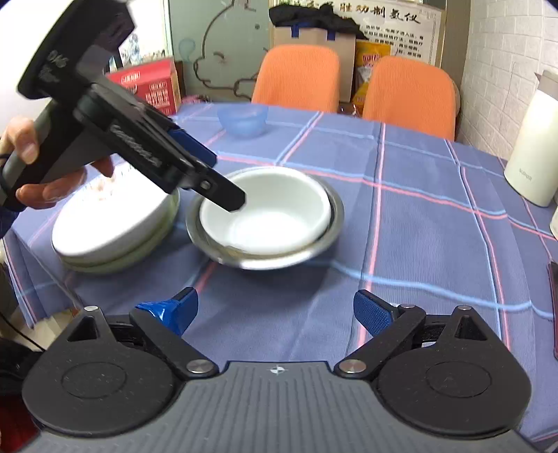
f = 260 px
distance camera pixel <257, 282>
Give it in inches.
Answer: 9.1in, roughly.
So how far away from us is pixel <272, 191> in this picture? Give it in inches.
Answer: Maybe 10.2in.
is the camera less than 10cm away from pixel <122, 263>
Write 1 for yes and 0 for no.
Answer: 0
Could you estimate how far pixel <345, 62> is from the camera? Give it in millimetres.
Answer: The depth is 1034mm.
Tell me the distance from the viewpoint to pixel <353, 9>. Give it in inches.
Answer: 37.9in.
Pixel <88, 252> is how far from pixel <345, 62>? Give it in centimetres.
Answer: Around 126.4cm, point to point.
